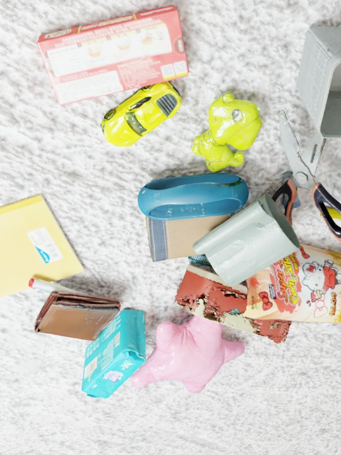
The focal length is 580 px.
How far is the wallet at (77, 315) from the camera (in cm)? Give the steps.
Edge pixels: (41, 307), (112, 319)
True span ≈ 10.6 cm
Span in the image = √((112 − 41)² + (319 − 307)²) = 72 px
Depth = focal length × true span ÷ span in the image = 580 × 10.6 ÷ 72 = 85.4 cm
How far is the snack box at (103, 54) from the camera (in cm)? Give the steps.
Edge pixels: (46, 72), (184, 40)
True span ≈ 15.4 cm
Span in the image = √((184 − 46)² + (72 − 40)²) = 142 px
Depth = focal length × true span ÷ span in the image = 580 × 15.4 ÷ 142 = 62.9 cm
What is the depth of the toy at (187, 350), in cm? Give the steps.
Edge pixels: (129, 380), (244, 346)
True span ≈ 19.2 cm
Span in the image = √((244 − 129)² + (380 − 346)²) = 120 px
Depth = focal length × true span ÷ span in the image = 580 × 19.2 ÷ 120 = 92.8 cm
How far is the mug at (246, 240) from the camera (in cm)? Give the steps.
Edge pixels: (212, 268), (286, 218)
True span ≈ 11.4 cm
Span in the image = √((286 − 212)² + (268 − 218)²) = 89 px
Depth = focal length × true span ÷ span in the image = 580 × 11.4 ÷ 89 = 74.3 cm
